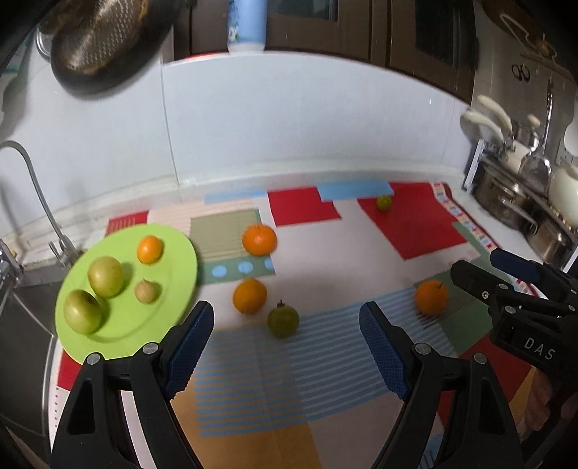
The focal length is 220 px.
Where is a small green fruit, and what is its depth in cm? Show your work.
Location: (284, 318)
Endpoints: (272, 333), (294, 308)
Span in pixels = √((294 − 272)² + (333 − 308)²) = 33 px
True span ≈ 2.9 cm
Distance from the camera = focal length × true span / span in pixels = 220 × 2.9 / 33 = 19.3 cm
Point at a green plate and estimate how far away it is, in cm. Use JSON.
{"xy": [131, 323], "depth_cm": 18.2}
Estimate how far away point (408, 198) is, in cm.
38.3
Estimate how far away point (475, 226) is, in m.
0.341
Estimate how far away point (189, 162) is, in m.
0.316
